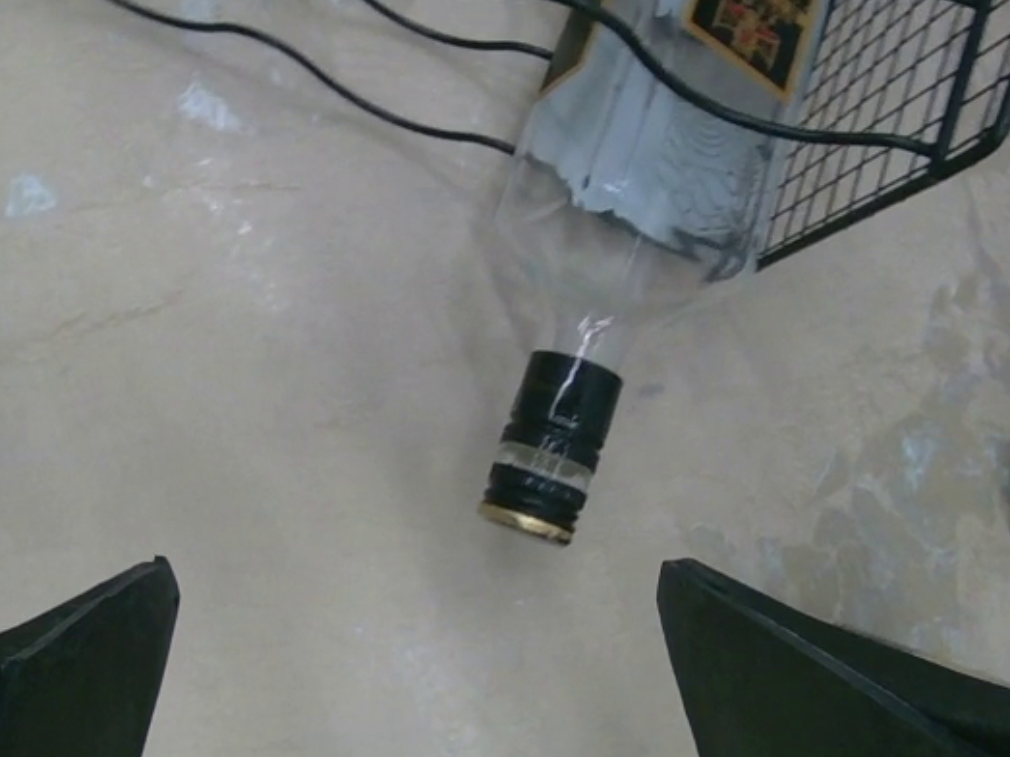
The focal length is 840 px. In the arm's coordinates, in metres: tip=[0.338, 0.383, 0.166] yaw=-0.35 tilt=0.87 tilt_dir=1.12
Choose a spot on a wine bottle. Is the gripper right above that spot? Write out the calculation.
Wine bottle: pixel (649, 151)
Spot straight below the gripper: (368, 527)
Offset right in the picture ≈ 0.073 m
Offset up in the picture ≈ 0.106 m
Picture right, in the arm's axes = (cos(yaw), sin(yaw)) = (cos(-0.35), sin(-0.35)) = (0.939, -0.343)
Picture up, in the arm's axes = (-sin(yaw), cos(yaw)) = (0.343, 0.939)
Move = offset right · picture right + offset up · picture up = 0.073 · (0.939, -0.343) + 0.106 · (0.343, 0.939) = (0.105, 0.074) m
New position = tip + move = (0.338, 0.383) + (0.105, 0.074) = (0.443, 0.457) m
Length of the move = √(0.105² + 0.074²) = 0.128 m
Lined up (within 0.02 m)? 0.128 ≥ 0.02, so no
